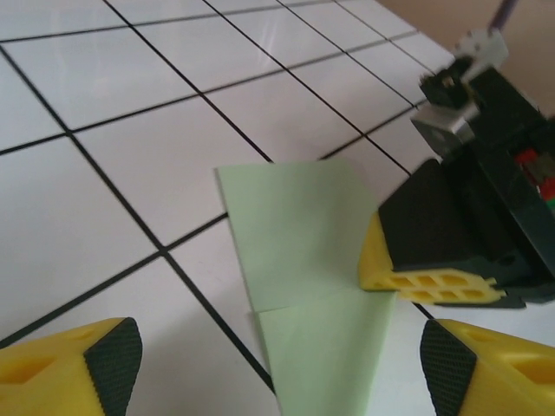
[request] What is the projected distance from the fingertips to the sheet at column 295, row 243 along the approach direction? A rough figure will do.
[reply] 11 cm
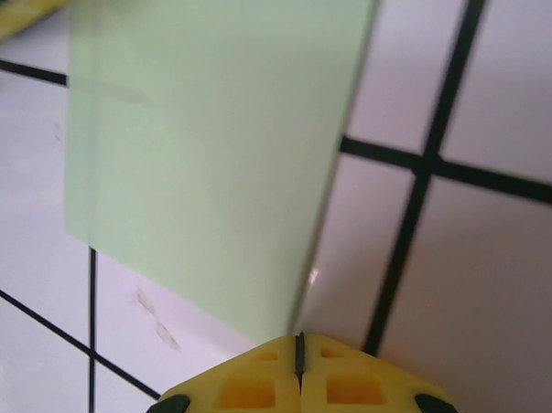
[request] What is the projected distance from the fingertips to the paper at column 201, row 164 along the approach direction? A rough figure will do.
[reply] 3 cm
